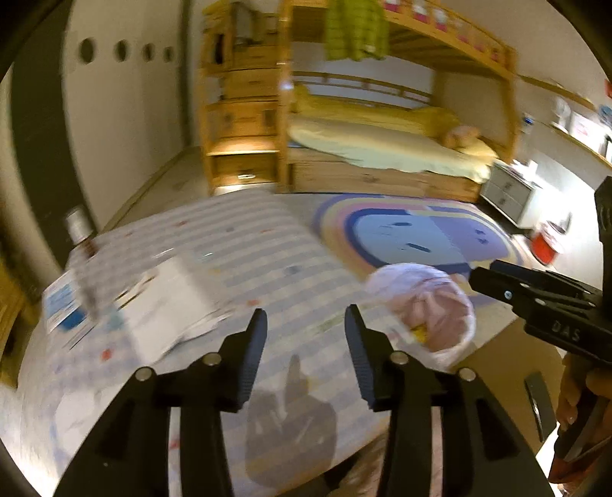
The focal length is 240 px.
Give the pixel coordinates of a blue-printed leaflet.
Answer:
(63,310)

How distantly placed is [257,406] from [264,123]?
5.283 feet

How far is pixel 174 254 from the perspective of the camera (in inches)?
12.10

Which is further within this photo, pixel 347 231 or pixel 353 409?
pixel 347 231

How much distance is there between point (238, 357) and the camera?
7.6 centimetres

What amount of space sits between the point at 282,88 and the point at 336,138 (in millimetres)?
402

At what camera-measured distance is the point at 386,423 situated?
0.512 ft

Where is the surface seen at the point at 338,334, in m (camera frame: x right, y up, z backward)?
(0.034, -0.076, -0.228)

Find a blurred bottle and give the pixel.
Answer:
(78, 229)

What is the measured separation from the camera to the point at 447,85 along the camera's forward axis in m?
1.814

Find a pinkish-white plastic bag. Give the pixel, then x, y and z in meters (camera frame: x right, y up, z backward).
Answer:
(432, 310), at (0.329, -0.133, -0.534)

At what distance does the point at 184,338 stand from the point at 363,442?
0.194 metres

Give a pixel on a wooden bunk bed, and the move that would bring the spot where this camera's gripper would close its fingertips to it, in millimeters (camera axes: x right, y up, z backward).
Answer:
[386, 152], offset (478, 654, -1091)

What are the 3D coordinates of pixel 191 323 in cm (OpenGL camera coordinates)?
(-11.7, -6.7, -21.5)

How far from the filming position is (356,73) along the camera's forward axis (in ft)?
6.420

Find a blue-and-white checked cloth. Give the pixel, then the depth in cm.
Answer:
(268, 244), 33.3 cm

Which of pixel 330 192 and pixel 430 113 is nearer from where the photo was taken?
pixel 330 192

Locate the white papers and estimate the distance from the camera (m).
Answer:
(168, 302), 0.227 m

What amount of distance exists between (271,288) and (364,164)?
1.214m

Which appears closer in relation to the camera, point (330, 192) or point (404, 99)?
point (330, 192)

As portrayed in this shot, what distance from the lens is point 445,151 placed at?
143.9cm

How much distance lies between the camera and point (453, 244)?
3.543ft

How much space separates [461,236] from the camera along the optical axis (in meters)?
1.146
